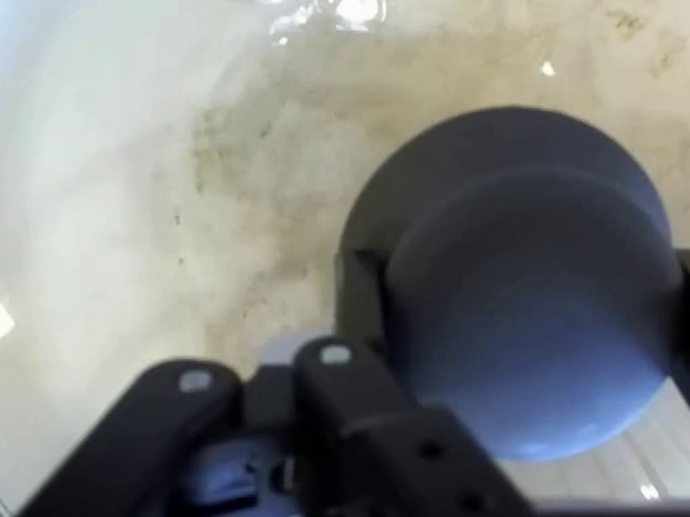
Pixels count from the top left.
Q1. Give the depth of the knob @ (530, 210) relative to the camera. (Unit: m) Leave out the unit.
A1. 0.154

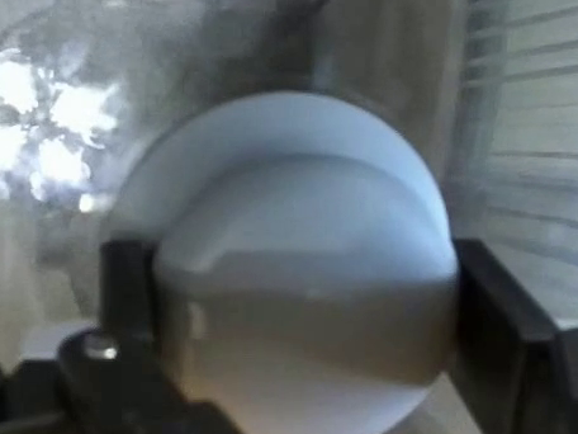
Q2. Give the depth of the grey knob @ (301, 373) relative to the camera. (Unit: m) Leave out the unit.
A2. 0.156

